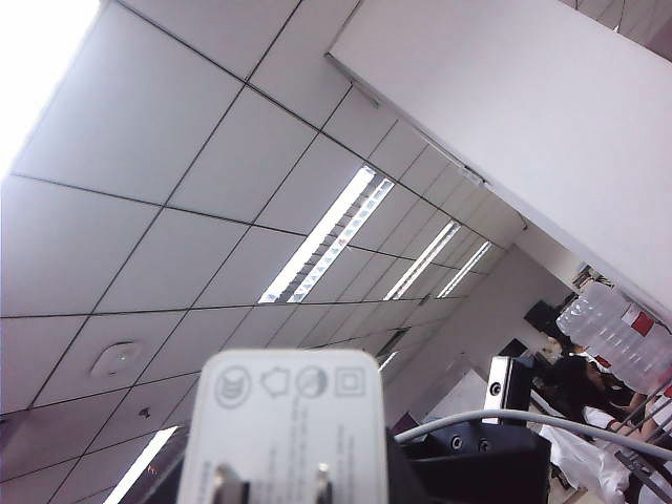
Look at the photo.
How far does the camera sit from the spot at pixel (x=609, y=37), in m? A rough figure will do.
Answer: 1.42 m
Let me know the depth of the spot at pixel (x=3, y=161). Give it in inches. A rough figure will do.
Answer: 54 in
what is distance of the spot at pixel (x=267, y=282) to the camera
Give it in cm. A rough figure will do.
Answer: 296 cm
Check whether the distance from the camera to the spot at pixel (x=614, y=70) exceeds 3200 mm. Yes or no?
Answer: no
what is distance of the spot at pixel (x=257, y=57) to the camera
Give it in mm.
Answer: 1747 mm
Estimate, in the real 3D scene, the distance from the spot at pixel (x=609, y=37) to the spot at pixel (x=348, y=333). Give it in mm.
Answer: 3788 mm
